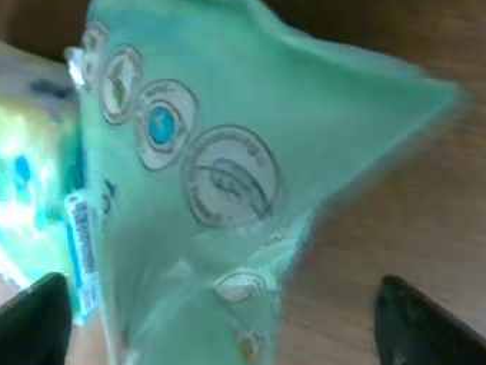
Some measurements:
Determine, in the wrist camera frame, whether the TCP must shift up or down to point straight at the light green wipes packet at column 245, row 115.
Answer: up
